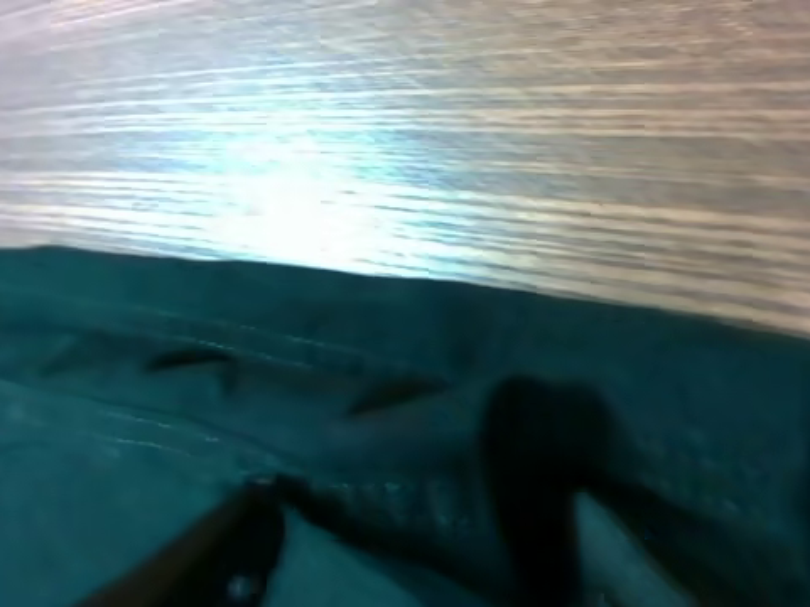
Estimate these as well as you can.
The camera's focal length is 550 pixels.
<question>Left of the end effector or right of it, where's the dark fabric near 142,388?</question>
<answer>left</answer>
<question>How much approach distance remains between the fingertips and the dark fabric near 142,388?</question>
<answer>6.2 cm</answer>
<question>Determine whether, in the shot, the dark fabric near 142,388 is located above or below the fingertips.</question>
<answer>above</answer>
